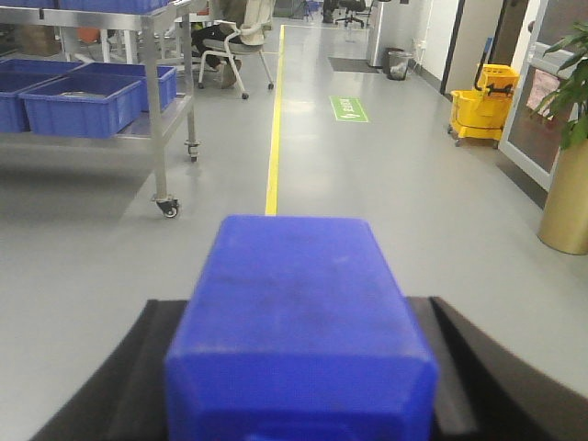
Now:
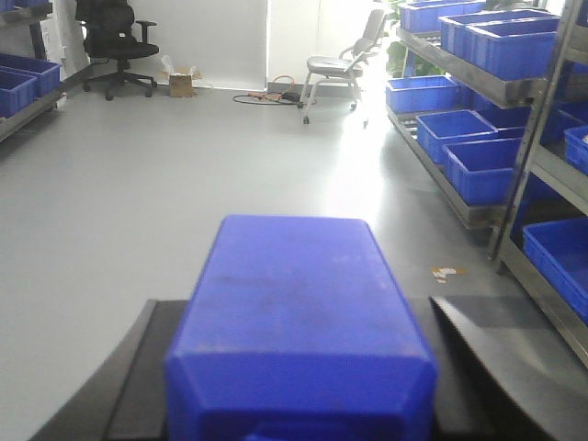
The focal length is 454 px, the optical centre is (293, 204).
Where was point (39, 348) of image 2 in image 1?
[51, 298]
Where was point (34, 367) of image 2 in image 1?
[49, 313]
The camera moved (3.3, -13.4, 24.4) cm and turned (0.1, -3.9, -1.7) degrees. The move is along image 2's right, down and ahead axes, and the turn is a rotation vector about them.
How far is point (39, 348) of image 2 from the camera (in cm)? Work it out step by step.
In image 1: (51, 298)
Lens distortion: small
With the camera's turn undone = (51, 298) rotated by (-0.1, 3.9, 1.7) degrees = (87, 289)
Disparity in y = 289 - 348 = -59 px
Pixels from centre = 289 - 204 = 85 px
Depth = (focal length * move down - pixels from centre * move ahead) / disparity = (454 * (-13.4) - 85 * 24.4) / (-59) = (-6083.6 - 2074) / (-59) = -8157.6 / (-59) = 138.3 cm
